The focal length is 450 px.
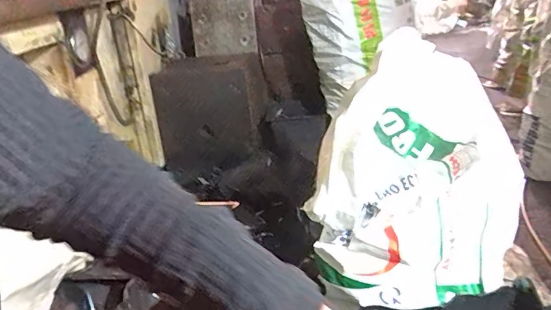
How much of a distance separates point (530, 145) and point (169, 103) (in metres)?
1.306

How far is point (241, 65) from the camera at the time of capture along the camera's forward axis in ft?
5.935

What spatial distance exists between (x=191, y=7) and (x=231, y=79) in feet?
1.173

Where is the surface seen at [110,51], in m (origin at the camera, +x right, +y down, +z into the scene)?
(-0.559, -0.351, 1.533)

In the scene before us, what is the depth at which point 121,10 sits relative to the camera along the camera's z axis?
1.536 metres

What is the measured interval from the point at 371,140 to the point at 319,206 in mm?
161

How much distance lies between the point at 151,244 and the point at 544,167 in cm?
159.5

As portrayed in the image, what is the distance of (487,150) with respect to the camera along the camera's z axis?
0.800m

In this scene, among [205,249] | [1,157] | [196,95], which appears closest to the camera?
[1,157]

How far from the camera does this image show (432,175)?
0.886m

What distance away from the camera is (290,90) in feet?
5.846

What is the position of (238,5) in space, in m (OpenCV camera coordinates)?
(-0.147, -0.596, 1.797)

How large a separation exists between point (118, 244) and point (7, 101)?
12.9 centimetres

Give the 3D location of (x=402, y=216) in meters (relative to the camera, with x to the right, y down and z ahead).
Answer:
(0.236, 0.114, 0.844)

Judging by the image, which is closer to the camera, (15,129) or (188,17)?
(15,129)

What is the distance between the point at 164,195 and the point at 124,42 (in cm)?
136.6

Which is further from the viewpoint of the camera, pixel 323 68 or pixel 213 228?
pixel 323 68

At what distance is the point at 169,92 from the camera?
1.736m

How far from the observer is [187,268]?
303 millimetres

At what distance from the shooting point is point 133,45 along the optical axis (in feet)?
5.184

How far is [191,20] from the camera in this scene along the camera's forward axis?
1.856 meters

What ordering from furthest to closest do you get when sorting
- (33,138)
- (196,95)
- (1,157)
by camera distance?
(196,95), (33,138), (1,157)

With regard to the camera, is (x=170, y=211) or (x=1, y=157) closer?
(x=1, y=157)
